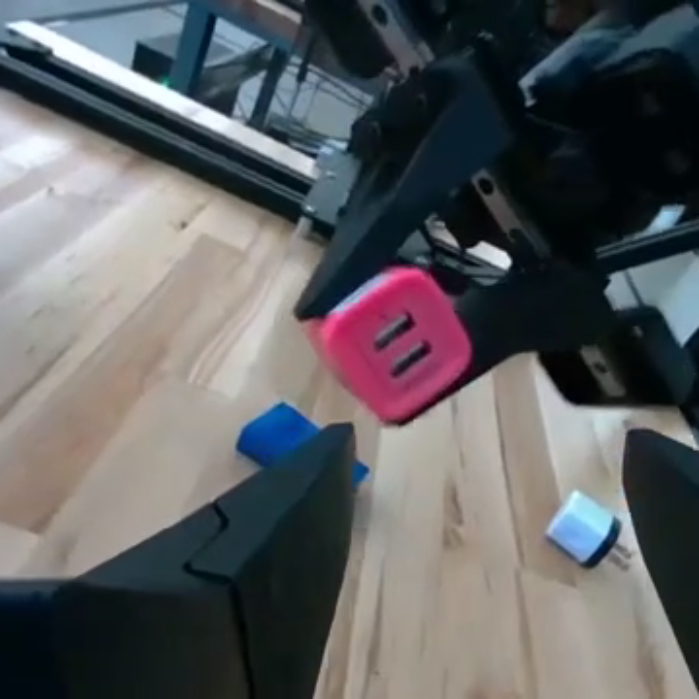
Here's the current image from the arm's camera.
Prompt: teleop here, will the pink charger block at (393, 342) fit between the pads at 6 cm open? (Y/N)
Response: Y

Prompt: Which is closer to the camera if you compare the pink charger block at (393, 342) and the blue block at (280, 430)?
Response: the pink charger block

